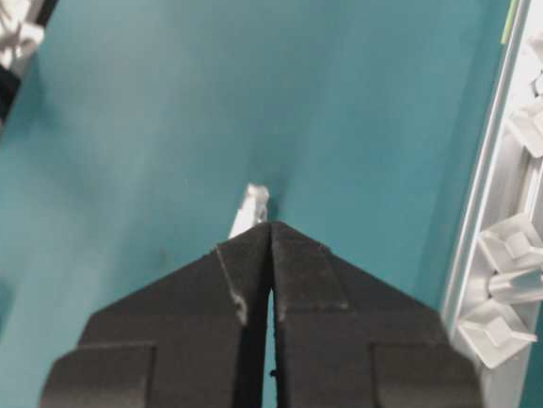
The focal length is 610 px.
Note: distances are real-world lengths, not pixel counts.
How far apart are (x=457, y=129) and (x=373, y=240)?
0.209 feet

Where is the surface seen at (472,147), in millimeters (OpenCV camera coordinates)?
(89, -25, 270)

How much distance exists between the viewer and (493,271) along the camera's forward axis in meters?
0.23

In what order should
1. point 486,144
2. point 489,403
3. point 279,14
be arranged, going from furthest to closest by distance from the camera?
point 279,14
point 486,144
point 489,403

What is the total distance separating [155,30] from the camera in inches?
11.41

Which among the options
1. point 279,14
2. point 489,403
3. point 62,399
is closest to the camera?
point 62,399

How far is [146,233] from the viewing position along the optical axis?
26.8 centimetres

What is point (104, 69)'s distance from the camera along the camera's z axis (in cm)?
28.5

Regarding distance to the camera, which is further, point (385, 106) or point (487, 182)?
point (385, 106)

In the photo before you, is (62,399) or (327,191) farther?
(327,191)

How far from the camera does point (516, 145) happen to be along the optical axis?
9.33 inches

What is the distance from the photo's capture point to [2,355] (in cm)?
25.9

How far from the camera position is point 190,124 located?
10.97 inches

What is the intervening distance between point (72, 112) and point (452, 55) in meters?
0.18

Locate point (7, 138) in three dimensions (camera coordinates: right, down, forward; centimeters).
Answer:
(-11.9, -2.9, 27.8)

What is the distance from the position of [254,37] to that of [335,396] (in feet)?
0.79

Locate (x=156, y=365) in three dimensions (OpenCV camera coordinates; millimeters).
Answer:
(-14, 20, 74)

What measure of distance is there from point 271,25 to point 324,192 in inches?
3.32

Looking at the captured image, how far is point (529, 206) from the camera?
23.4 cm

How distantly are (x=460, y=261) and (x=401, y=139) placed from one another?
0.207 feet

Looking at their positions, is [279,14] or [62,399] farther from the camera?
[279,14]

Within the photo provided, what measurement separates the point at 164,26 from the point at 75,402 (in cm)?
24.7

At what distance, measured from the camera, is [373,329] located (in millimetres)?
82
